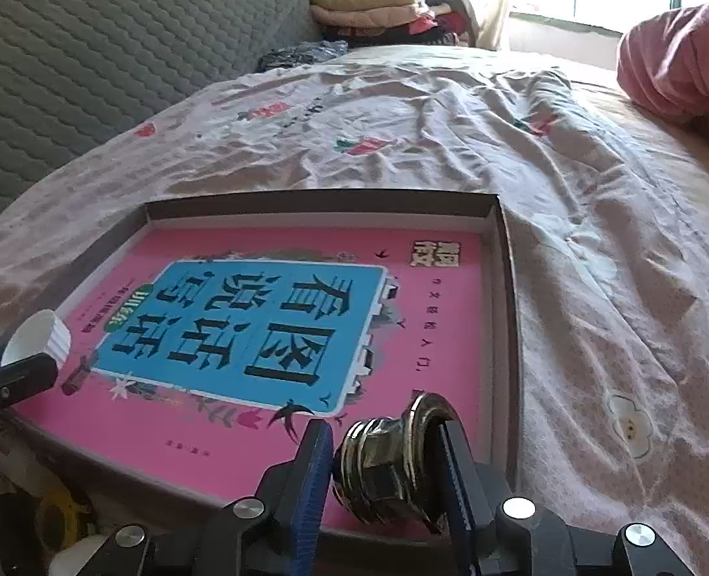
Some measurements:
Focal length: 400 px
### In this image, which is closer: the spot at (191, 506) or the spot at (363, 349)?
the spot at (191, 506)

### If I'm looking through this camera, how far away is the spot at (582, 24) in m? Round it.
roughly 1.95 m

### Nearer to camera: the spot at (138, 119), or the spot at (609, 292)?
the spot at (609, 292)

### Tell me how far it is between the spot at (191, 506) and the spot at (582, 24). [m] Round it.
roughly 3.02 m

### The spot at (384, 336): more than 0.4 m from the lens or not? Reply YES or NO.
NO

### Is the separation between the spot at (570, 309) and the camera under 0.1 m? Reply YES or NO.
NO

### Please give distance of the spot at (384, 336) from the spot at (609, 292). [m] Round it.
roughly 0.15 m

